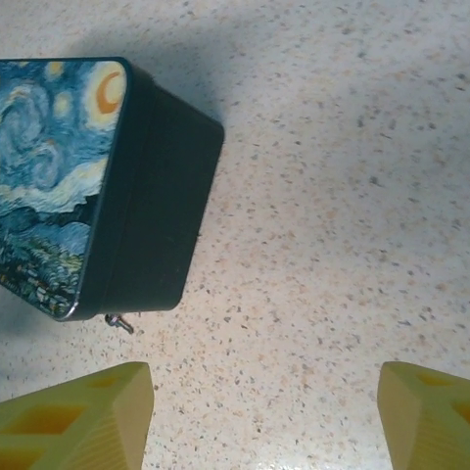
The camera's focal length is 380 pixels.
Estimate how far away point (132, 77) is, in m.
0.174
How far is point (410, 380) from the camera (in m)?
0.078
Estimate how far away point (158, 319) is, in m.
0.248
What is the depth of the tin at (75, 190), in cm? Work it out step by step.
Physical size ≈ 12.7 cm
Edge pixels: (45, 312), (109, 56)
Apparent size = √((109 - 45)² + (312 - 56)²) = 264 px
Distance = focal length · physical size / apparent size = 380 · 12.7 / 264 = 18.3 cm
